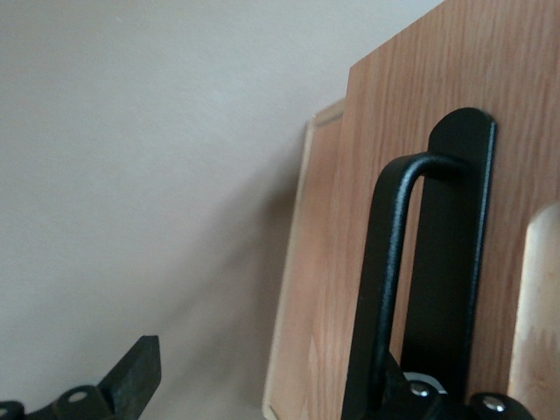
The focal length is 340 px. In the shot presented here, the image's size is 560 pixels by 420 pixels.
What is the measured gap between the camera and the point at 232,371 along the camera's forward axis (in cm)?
35.3

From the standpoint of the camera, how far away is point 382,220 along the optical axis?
0.394 ft

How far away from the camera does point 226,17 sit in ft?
1.108

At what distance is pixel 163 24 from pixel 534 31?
0.301 metres

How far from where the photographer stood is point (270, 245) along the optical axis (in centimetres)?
36.3

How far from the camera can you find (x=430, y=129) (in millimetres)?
165

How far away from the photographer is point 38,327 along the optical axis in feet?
0.947

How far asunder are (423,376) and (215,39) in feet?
1.098

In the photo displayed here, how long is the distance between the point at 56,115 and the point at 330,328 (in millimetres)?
283

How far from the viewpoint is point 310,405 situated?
22.4 cm

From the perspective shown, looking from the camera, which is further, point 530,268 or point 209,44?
point 209,44

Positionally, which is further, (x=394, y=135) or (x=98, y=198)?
(x=98, y=198)

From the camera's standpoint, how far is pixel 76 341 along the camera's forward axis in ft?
0.983

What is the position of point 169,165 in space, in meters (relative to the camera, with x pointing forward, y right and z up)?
(0.323, -0.108, 0.047)

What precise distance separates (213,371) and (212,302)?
0.072 m

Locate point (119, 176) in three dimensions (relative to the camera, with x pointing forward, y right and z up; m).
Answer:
(0.308, -0.149, 0.035)

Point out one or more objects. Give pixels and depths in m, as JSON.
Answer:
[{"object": "drawer panel", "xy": [346, 262], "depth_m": 0.211}]

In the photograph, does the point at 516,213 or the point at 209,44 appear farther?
the point at 209,44
